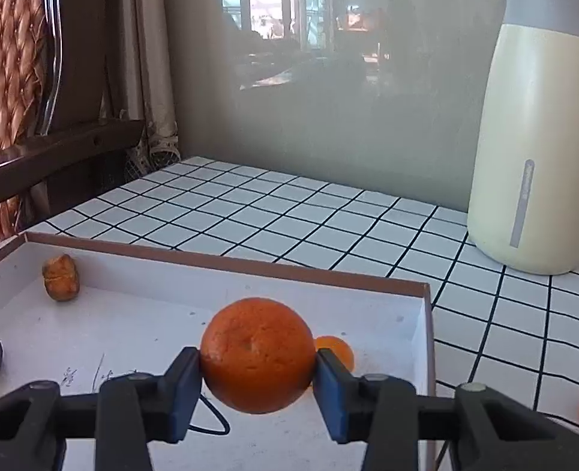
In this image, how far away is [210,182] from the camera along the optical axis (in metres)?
0.578

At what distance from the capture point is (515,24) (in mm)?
318

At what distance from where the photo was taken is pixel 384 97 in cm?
53.0

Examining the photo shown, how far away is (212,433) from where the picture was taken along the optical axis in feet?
0.733

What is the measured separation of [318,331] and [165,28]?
55.9 centimetres

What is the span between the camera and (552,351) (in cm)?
27.7

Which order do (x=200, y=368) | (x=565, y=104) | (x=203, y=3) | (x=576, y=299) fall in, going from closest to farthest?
1. (x=200, y=368)
2. (x=565, y=104)
3. (x=576, y=299)
4. (x=203, y=3)

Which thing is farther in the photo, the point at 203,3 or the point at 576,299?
the point at 203,3

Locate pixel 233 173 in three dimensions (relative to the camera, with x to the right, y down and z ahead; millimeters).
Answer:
(-76, -85, 610)

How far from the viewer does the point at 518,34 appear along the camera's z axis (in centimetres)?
31.6

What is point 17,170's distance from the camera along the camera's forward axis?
1.583 ft

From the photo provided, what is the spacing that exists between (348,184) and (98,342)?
0.407 metres

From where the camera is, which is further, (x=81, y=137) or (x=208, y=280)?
(x=81, y=137)

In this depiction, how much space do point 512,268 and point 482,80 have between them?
221 mm

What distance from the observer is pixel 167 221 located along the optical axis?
46.9 cm

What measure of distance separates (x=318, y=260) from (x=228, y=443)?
208 millimetres

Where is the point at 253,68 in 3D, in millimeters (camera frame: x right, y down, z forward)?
(-49, -239, 613)
